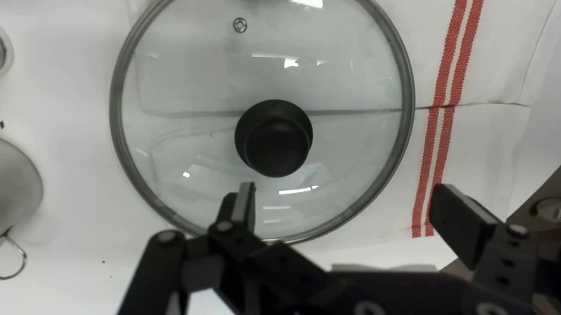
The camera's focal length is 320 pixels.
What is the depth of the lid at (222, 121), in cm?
26.7
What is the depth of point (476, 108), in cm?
29.4
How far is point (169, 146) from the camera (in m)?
0.27
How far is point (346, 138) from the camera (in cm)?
28.7
